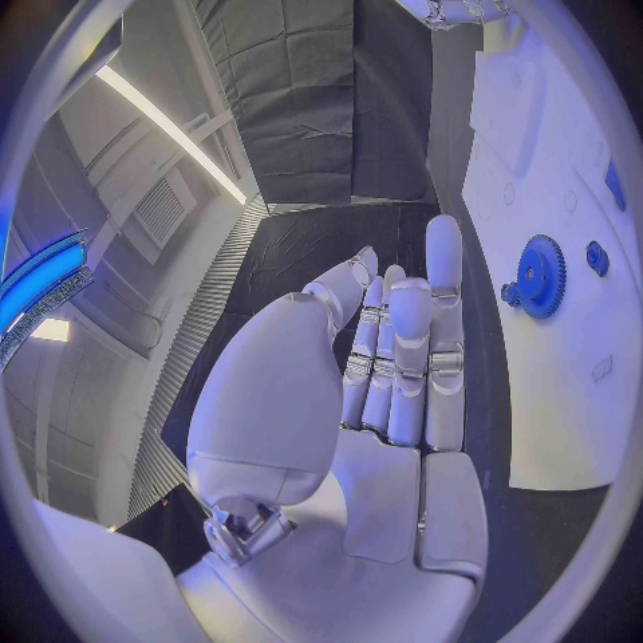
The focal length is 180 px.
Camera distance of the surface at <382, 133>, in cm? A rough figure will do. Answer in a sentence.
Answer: The z-distance from the camera to the surface at <382, 133> is 82 cm.
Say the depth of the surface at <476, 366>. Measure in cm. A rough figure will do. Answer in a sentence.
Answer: The surface at <476, 366> appears at a camera distance of 24 cm.
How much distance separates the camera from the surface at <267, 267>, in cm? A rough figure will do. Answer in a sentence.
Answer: The distance between the lens and the surface at <267, 267> is 111 cm.
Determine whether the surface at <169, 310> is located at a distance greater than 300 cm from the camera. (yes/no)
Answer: No.
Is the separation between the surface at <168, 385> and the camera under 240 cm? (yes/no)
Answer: Yes.
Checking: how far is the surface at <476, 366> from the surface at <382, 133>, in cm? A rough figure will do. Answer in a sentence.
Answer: In the real scene, the surface at <476, 366> and the surface at <382, 133> are separated by 113 cm, point to point.
